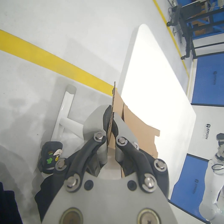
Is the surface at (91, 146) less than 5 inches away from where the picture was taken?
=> yes
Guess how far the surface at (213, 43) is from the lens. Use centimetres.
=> approx. 237.7 centimetres
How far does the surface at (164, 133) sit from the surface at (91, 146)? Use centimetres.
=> approx. 35.5 centimetres
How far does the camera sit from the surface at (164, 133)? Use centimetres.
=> approx. 36.6 centimetres
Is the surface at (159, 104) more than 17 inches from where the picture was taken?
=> no
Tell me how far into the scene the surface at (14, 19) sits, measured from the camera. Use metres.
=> approx. 0.464 metres
